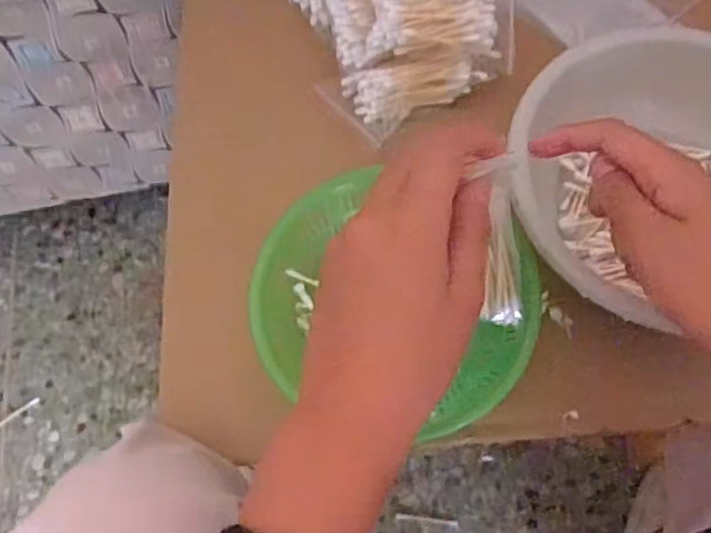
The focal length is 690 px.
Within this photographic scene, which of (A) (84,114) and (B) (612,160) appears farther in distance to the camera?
(A) (84,114)

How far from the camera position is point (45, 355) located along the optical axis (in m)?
0.92

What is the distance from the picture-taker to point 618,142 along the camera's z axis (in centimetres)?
31.9

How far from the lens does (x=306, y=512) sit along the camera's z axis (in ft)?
0.87

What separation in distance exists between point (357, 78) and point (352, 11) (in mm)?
43

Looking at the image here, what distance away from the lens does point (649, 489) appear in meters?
0.79

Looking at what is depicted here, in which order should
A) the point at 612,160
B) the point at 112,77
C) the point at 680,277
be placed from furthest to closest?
the point at 112,77 > the point at 612,160 > the point at 680,277

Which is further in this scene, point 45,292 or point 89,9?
point 45,292

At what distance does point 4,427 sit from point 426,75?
0.71 m

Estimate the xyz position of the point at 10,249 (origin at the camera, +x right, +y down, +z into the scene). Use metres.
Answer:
(-0.471, -0.022, 0.995)

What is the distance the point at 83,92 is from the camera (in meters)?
0.77

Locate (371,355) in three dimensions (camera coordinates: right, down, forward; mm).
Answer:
(7, 37, 288)

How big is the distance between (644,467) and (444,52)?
0.59 m

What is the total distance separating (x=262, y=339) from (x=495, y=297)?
0.13m

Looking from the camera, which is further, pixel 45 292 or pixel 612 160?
pixel 45 292

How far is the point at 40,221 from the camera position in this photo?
1015 mm

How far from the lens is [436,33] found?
1.487ft

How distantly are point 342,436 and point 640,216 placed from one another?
163 mm

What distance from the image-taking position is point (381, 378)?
0.939 ft

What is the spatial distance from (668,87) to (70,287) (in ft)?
2.59

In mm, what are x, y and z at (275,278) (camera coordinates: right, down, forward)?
(-45, 7, 401)

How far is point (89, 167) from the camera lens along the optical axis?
0.88 m

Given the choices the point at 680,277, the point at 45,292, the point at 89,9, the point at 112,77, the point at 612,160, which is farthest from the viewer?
the point at 45,292
